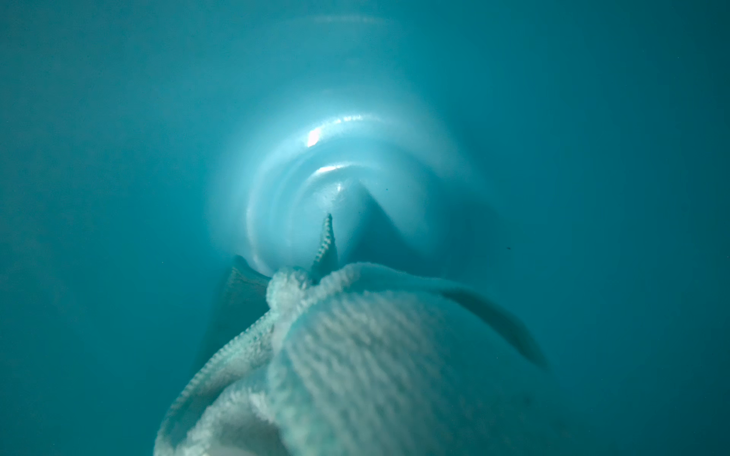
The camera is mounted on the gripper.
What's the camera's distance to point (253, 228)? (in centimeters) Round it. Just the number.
15

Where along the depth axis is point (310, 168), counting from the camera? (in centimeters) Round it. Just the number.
15

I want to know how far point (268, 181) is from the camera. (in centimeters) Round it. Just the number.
15

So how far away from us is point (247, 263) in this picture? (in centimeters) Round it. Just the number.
16

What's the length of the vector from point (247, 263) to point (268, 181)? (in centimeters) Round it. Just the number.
5

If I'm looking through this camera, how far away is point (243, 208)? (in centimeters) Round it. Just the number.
15

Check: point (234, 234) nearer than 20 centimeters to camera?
yes

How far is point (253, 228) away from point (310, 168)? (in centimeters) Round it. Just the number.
5

